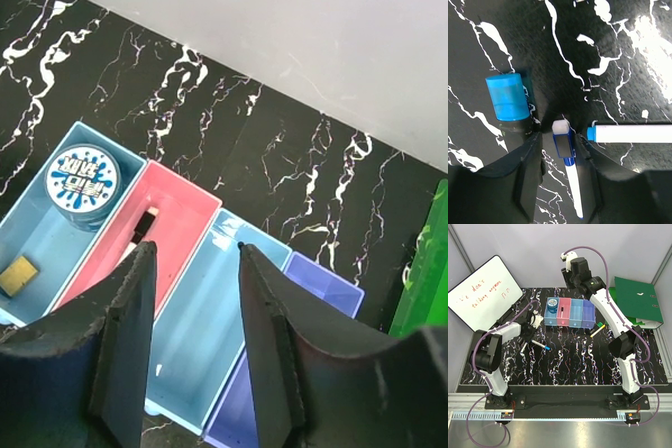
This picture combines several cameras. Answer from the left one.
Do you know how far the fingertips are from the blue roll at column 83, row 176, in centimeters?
24.5 cm
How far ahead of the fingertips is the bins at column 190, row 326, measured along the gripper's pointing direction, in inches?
3.7 in
